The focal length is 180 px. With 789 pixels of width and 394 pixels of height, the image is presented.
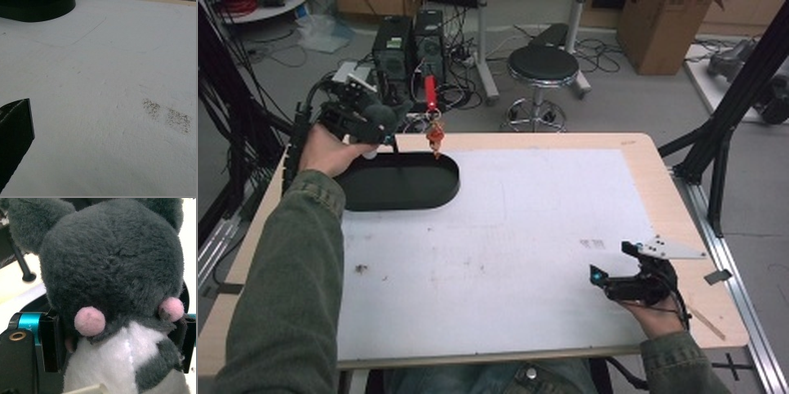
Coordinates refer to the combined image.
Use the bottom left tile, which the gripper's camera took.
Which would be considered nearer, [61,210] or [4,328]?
[61,210]

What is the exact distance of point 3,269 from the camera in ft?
1.14

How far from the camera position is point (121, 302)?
0.217 feet

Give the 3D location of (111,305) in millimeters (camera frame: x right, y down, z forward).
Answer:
(5, 4, 67)

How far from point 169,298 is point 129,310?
18 millimetres

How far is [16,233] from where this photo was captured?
0.07m

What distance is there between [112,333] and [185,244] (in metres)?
0.33

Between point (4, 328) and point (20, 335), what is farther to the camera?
point (4, 328)

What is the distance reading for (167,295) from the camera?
7.2cm

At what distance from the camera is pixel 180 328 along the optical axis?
76mm

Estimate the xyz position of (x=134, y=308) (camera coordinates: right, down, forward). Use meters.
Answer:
(0.014, 0.005, 0.067)

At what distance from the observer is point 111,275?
0.207 feet

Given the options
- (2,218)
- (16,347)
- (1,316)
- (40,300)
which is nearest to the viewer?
(16,347)

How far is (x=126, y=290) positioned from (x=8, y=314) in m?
0.29

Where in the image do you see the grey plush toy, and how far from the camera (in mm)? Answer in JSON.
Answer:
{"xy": [116, 275], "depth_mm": 63}

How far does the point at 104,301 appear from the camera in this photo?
0.07 m

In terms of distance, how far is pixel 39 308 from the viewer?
0.942 ft
